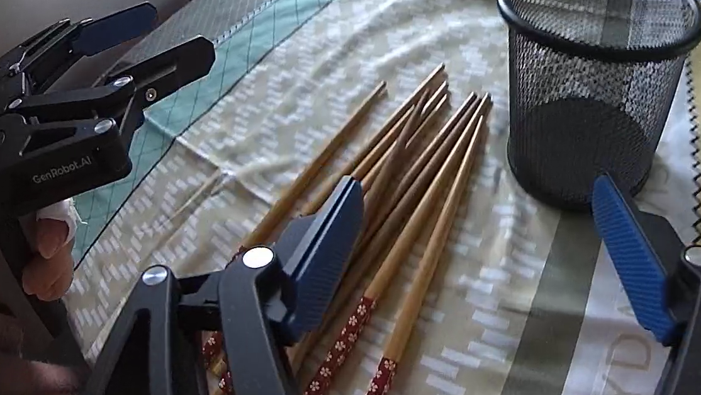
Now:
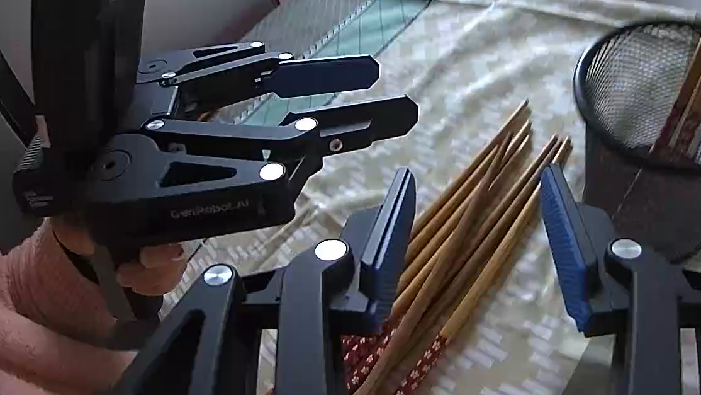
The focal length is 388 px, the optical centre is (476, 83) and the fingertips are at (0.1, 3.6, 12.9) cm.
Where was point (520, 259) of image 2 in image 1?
[445, 211]
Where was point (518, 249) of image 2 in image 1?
[442, 201]
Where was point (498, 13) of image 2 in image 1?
out of view
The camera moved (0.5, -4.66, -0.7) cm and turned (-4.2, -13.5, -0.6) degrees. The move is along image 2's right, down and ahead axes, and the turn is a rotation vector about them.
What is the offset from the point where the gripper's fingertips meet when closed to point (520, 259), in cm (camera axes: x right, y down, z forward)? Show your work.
In image 1: (445, 211)
Lens distortion: too large to triangulate
Depth by eye ~ 19.9 cm
Right of the camera ~ 2.4 cm
Down from the camera ~ 9.8 cm
From the fingertips = (right, down, depth) - fingertips = (2.4, 9.8, 19.9) - (0.1, 3.6, 12.9) = (2.3, 6.2, 7.0) cm
If I closed now, would that point be between the fingertips? no
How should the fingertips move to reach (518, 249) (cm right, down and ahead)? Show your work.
In image 1: (442, 201)
Lens distortion: too large to triangulate
Depth by eye ~ 20.4 cm
Right of the camera ~ 2.4 cm
Down from the camera ~ 9.4 cm
From the fingertips = (right, down, depth) - fingertips = (2.4, 9.4, 20.4) - (0.1, 3.6, 12.9) = (2.3, 5.8, 7.5) cm
If I closed now, would that point be between the fingertips? no
